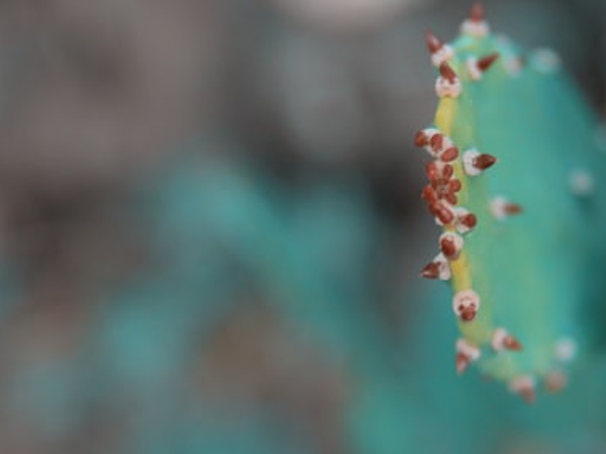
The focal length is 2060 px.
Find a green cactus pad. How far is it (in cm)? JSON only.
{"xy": [524, 213], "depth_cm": 48.4}
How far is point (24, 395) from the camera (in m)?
1.03
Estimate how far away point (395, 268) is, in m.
1.13
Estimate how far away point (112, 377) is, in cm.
103.1
